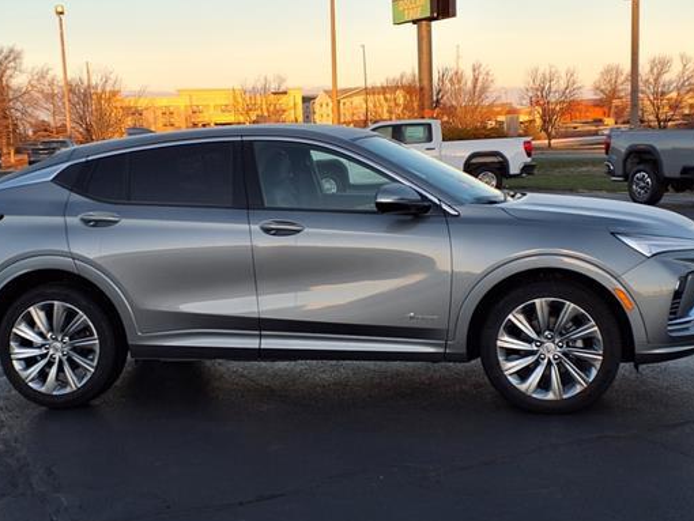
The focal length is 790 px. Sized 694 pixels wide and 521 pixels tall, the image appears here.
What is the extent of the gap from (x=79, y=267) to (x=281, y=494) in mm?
2115

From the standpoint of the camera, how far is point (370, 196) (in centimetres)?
490

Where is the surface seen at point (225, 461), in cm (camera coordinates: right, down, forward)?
(-65, 107, 425)

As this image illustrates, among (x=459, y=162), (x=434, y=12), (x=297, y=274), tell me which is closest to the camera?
(x=297, y=274)

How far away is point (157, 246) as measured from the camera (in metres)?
4.95

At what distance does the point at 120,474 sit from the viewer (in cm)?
415

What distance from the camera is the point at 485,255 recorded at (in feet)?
15.2

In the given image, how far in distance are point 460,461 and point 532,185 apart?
1803cm

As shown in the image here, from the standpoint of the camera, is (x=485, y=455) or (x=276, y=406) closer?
(x=485, y=455)

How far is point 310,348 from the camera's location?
489cm

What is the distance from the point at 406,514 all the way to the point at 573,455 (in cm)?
110

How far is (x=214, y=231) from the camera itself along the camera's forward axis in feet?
16.2

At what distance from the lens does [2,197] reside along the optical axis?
5.24m

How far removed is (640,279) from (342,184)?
6.08 feet

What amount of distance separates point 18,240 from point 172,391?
1.44 m

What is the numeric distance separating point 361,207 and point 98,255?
1.69 m

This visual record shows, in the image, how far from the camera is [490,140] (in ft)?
68.4

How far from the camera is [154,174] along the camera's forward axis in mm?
5173

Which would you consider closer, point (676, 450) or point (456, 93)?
point (676, 450)

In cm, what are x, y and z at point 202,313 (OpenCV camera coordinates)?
(-91, 33, 497)

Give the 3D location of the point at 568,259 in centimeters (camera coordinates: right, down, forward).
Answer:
(127, -1, 458)

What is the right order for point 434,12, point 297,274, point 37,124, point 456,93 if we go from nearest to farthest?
point 297,274, point 434,12, point 456,93, point 37,124

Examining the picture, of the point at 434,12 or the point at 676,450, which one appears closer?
the point at 676,450
